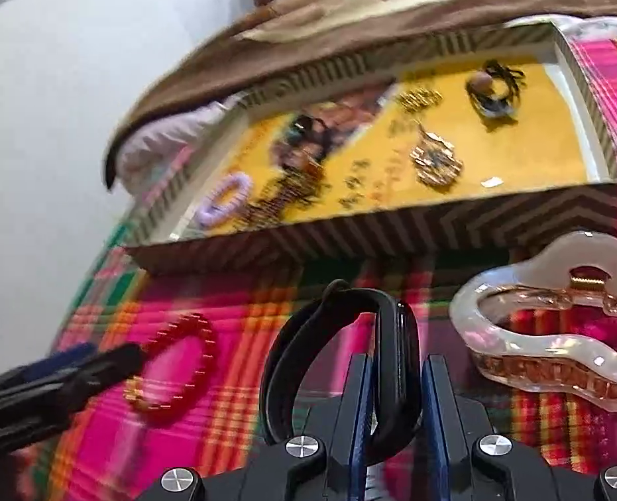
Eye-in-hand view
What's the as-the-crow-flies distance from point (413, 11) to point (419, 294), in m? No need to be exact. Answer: 0.72
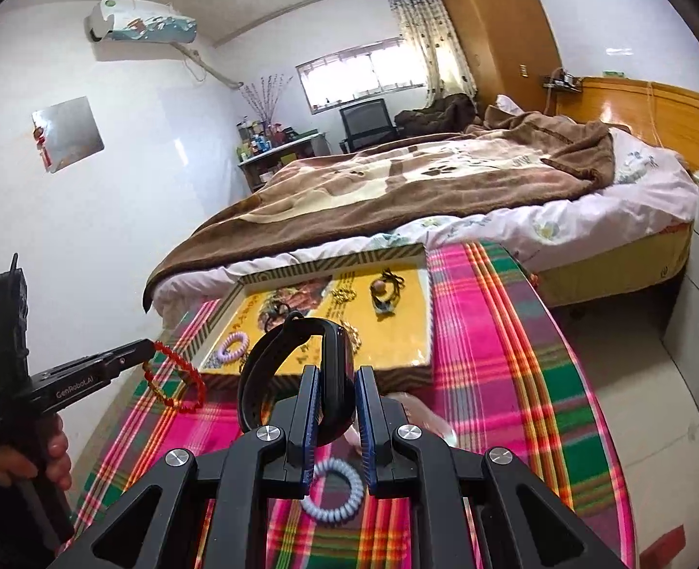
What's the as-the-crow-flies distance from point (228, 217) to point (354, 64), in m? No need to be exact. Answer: 2.22
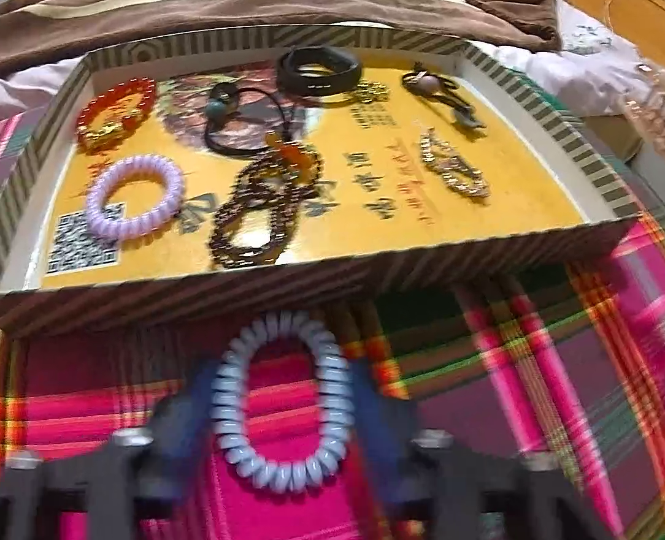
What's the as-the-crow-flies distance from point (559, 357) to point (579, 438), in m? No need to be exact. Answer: 0.04
